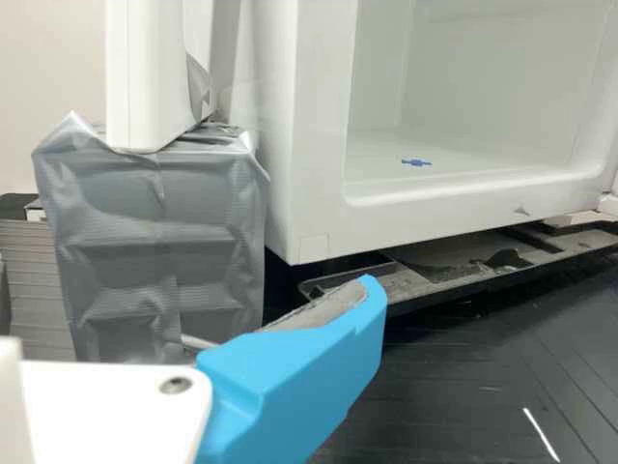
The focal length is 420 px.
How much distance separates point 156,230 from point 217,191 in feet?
0.104

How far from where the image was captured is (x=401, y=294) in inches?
9.81

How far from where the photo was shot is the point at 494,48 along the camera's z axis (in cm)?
40.5

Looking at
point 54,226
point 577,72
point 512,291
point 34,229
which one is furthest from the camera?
point 34,229

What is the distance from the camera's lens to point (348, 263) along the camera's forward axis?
26.8 cm

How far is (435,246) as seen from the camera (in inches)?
12.51

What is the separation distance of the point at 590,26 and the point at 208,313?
1.167 feet

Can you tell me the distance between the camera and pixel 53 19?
66.1 centimetres

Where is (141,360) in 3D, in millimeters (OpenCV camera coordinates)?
(-83, 62, 205)

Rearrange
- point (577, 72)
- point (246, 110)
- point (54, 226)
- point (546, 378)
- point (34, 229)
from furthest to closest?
point (34, 229)
point (577, 72)
point (246, 110)
point (546, 378)
point (54, 226)

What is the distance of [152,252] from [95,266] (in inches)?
0.95

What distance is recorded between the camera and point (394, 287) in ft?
0.842

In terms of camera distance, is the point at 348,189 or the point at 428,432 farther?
the point at 348,189

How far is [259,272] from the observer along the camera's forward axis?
0.203m

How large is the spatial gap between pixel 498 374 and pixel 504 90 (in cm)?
28.6

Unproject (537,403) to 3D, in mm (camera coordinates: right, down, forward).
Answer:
(106, 82, 202)

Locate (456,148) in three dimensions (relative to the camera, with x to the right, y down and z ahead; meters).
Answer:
(0.149, -0.087, 0.441)

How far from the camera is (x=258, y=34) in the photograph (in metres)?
0.233

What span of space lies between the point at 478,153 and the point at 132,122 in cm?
34.4

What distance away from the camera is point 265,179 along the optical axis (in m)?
0.188

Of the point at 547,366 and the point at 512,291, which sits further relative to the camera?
the point at 512,291

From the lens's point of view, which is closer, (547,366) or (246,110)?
(547,366)

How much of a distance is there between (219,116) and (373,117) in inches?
11.48
